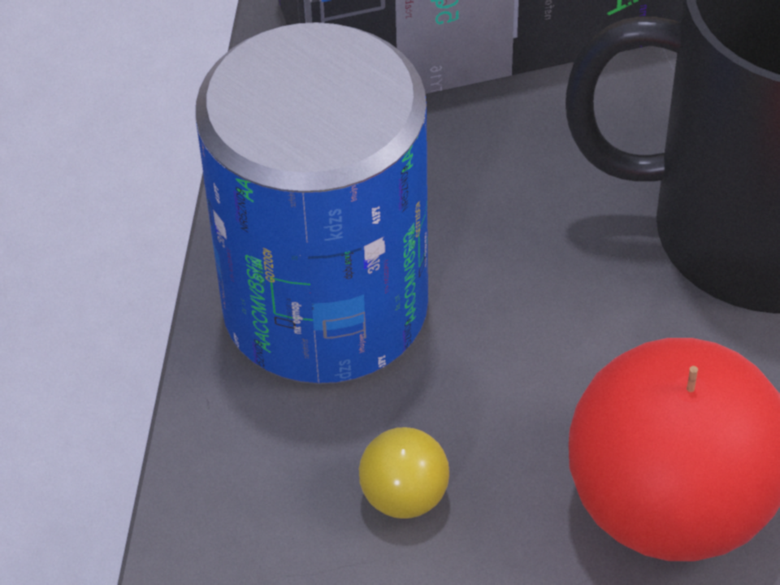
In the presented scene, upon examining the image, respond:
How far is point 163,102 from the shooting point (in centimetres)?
205.6

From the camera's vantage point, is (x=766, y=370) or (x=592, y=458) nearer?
(x=592, y=458)

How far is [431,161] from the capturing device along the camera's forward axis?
0.768 m

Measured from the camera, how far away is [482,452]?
26.95 inches

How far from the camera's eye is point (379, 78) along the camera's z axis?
643mm

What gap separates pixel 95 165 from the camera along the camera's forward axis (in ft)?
6.575

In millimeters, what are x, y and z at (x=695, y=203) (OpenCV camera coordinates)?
(107, -31, 698)

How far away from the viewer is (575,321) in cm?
71.9

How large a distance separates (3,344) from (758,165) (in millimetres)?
1300

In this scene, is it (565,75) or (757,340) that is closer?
(757,340)

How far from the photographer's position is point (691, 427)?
0.611 m

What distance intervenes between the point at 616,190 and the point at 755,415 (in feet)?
0.530

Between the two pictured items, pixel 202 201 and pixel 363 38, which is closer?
pixel 363 38

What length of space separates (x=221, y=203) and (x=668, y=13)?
0.770 ft

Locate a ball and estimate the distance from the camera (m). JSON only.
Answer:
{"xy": [404, 473], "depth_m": 0.647}

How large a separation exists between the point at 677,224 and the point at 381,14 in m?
0.137

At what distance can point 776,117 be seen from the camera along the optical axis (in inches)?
25.34

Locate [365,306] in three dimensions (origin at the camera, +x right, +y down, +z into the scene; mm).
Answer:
(-8, 5, 670)
